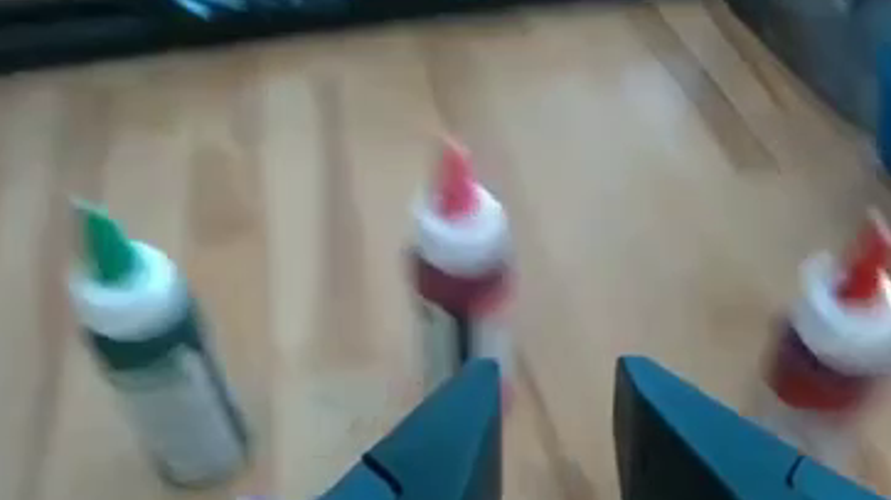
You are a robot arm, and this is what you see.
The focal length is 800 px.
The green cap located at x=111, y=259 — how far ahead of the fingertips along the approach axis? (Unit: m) Approx. 0.119 m.
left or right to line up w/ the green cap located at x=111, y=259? Left.
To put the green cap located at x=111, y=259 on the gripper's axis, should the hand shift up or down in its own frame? Down.
